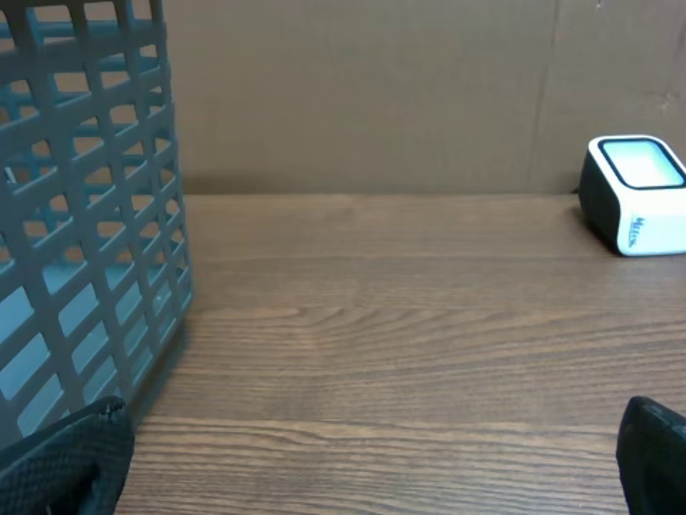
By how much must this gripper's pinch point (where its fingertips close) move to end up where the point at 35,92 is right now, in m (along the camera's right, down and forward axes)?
(-0.117, -0.095, 0.081)

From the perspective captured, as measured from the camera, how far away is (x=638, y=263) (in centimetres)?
44.4

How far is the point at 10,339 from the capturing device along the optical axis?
180 mm

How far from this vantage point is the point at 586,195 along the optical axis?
50.9cm

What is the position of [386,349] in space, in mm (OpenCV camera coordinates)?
(34, 71, 356)

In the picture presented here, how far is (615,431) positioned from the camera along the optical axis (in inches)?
3.30

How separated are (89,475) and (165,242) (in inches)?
9.54

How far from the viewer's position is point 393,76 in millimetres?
555

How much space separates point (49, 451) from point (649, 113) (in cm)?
65.9

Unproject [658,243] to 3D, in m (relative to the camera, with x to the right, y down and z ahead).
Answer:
(0.315, -0.014, 0.444)

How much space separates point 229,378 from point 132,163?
0.162 meters

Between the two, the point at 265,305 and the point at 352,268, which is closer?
the point at 265,305

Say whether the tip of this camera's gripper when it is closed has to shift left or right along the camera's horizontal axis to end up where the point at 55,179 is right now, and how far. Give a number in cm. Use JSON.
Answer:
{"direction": "left", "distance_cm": 12.2}

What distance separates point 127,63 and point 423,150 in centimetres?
41.8

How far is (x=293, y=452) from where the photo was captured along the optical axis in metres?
0.281

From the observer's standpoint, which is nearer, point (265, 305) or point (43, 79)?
point (43, 79)

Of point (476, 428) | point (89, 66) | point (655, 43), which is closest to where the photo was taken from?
point (89, 66)

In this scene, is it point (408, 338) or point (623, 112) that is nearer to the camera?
point (408, 338)

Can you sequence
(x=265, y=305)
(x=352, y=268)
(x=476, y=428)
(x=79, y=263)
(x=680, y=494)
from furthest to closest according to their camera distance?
(x=352, y=268)
(x=265, y=305)
(x=476, y=428)
(x=79, y=263)
(x=680, y=494)

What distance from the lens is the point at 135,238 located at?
0.264m

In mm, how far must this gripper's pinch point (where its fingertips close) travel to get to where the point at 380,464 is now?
196

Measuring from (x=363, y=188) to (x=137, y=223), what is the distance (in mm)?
397

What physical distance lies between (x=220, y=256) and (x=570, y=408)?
355 millimetres

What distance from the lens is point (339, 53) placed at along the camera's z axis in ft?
1.803

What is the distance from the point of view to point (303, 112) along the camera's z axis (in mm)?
590

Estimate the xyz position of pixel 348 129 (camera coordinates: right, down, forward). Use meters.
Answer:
(0.007, -0.163, 0.593)

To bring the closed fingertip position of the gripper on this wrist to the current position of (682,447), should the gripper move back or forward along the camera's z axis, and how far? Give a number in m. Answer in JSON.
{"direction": "back", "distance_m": 0.029}
